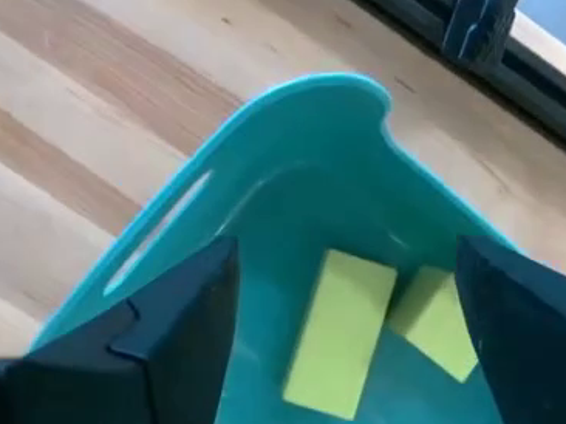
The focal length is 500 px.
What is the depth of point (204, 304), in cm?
8.0
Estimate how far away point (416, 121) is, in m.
0.22
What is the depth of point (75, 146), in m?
0.21
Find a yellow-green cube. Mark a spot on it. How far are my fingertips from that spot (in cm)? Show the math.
Where the fingertips would meet: pixel (354, 253), depth ≈ 10.9 cm
Yellow-green cube: pixel (345, 319), depth ≈ 19.8 cm
Ahead = object depth - fingertip depth = 19.8 - 10.9 = 8.9 cm
Right of the fingertips ≈ 0.5 cm
Down from the fingertips ≈ 4.1 cm
Total distance = √(ahead² + right² + down²) = √(8.9² + 0.5² + 4.1²) = 9.8 cm
